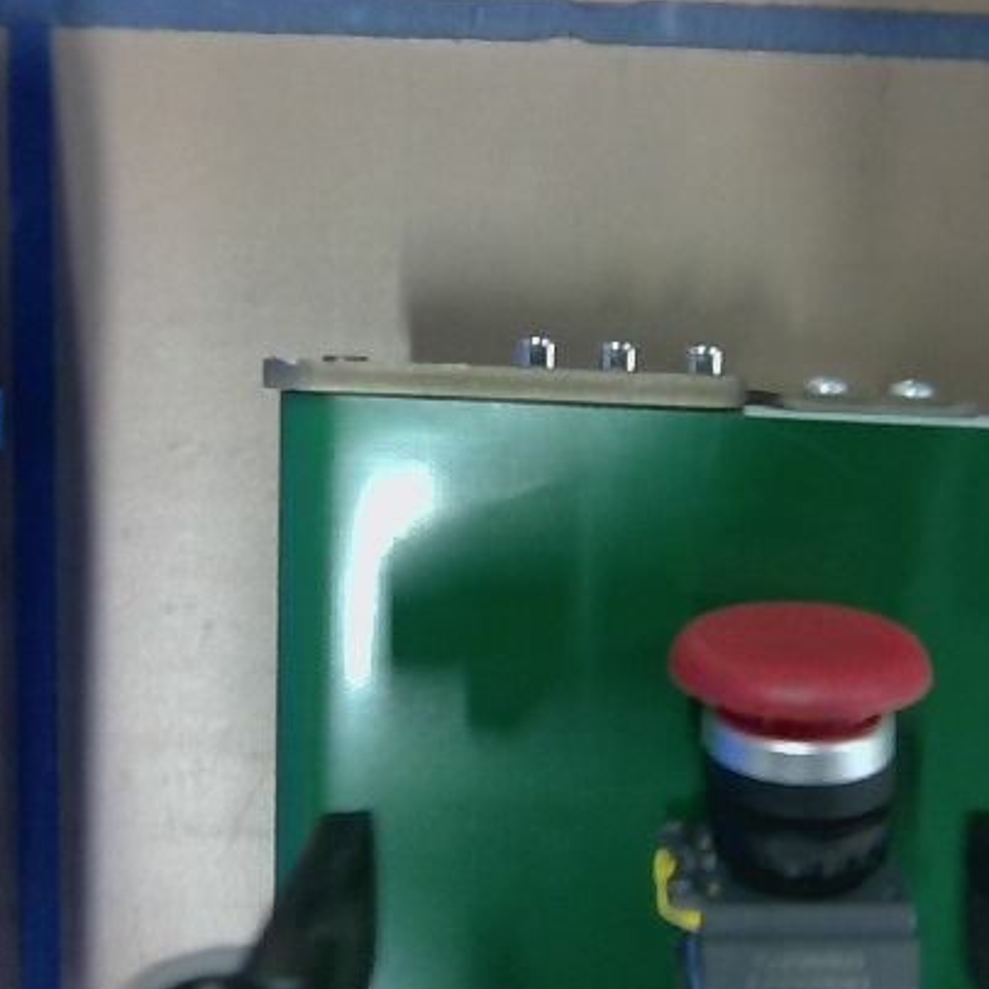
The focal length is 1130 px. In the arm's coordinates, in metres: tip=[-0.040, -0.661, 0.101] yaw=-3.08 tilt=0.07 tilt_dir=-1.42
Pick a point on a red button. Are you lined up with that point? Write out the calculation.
Red button: pixel (792, 670)
Going straight down, the gripper lands at: (669, 764)
Error right in the picture ≈ 0.018 m
Error up in the picture ≈ 0.021 m
Picture right, in the arm's axes = (cos(yaw), sin(yaw)) = (cos(-3.08), sin(-3.08)) = (-0.998, -0.062)
Picture up, in the arm's axes = (-sin(yaw), cos(yaw)) = (0.062, -0.998)
Move = error right × picture right + error up × picture up = 0.018 × (-0.998, -0.062) + 0.021 × (0.062, -0.998) = (-0.017, -0.022) m
Target = tip + move = (-0.040, -0.661) + (-0.017, -0.022) = (-0.057, -0.683) m
Length of the move = √((-0.017)² + (-0.022)²) = 0.028 m
Lined up (within 0.02 m)? 0.028 ≥ 0.02, so no
